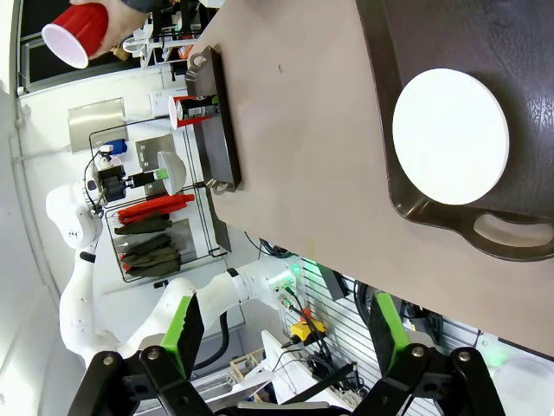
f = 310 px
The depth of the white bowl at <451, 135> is 0.222 metres.
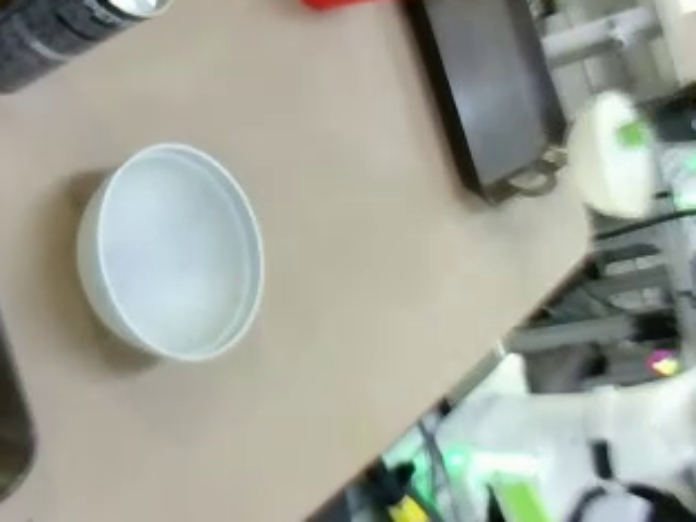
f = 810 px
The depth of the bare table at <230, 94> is 0.541 metres.
